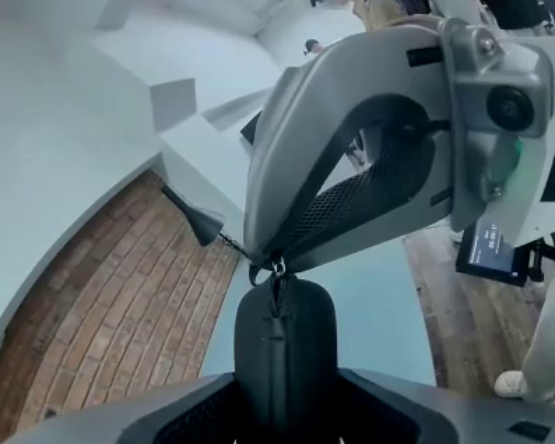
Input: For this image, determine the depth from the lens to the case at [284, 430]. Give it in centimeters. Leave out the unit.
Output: 6.8
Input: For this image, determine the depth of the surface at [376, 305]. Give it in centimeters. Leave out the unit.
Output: 43.1
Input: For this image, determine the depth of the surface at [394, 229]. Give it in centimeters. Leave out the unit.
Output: 9.6
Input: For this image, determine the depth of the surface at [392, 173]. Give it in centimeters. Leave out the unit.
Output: 9.1
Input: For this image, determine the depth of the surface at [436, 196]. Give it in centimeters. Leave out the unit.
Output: 9.0
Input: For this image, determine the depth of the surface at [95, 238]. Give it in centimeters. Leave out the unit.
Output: 68.2
